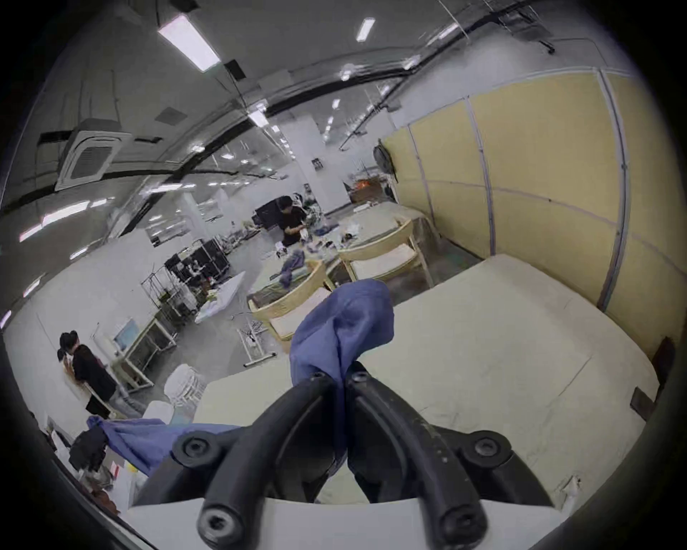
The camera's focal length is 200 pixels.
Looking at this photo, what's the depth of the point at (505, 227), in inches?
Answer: 44.6 in
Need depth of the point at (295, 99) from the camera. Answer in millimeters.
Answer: 4171 mm
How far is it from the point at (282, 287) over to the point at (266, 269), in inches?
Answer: 27.3 in
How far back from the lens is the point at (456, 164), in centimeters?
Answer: 135.8 cm
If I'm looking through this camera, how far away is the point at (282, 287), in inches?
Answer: 76.3 in
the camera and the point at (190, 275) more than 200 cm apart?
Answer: yes
